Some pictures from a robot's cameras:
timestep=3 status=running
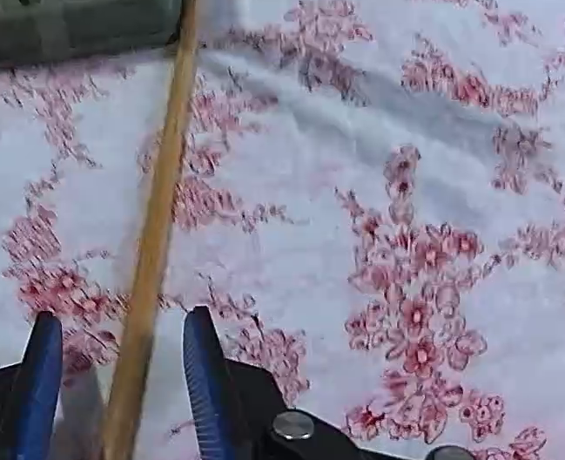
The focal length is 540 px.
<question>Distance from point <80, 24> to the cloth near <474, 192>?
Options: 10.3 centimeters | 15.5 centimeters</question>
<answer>15.5 centimeters</answer>
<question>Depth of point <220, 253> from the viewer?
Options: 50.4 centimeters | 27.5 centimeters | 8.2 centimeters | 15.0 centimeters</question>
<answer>15.0 centimeters</answer>
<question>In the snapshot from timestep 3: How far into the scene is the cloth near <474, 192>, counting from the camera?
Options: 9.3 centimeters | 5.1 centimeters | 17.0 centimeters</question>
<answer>17.0 centimeters</answer>
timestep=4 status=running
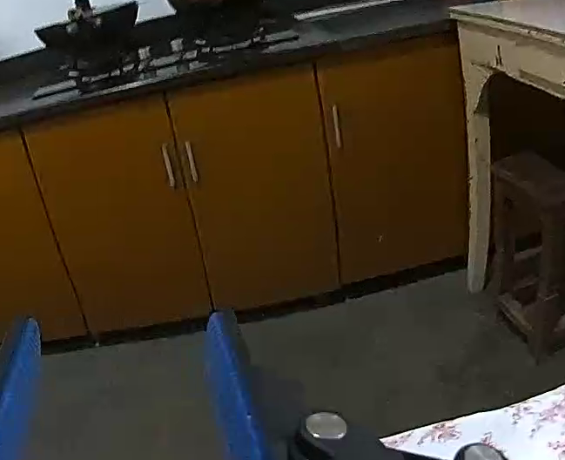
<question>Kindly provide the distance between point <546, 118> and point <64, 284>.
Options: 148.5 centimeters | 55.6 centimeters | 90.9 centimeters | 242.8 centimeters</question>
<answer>148.5 centimeters</answer>
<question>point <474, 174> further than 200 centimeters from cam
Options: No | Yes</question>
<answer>No</answer>
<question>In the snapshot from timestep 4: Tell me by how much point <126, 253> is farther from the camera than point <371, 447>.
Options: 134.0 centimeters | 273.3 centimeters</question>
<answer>134.0 centimeters</answer>
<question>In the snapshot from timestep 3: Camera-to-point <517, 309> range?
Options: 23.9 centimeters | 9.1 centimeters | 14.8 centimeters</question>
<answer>14.8 centimeters</answer>
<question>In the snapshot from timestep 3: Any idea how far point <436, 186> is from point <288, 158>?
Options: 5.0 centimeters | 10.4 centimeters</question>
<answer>5.0 centimeters</answer>
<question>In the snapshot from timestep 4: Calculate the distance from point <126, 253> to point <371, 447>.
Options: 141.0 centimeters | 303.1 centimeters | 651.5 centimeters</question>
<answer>141.0 centimeters</answer>
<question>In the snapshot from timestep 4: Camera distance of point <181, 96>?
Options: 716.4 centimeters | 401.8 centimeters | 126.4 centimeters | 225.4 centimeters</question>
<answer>126.4 centimeters</answer>
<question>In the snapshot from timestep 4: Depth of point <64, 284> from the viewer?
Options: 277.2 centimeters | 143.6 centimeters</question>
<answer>143.6 centimeters</answer>
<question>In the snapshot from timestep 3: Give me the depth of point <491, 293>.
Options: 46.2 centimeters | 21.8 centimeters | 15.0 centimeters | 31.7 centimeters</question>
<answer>15.0 centimeters</answer>
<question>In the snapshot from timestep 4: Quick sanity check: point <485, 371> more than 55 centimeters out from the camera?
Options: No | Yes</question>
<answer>Yes</answer>
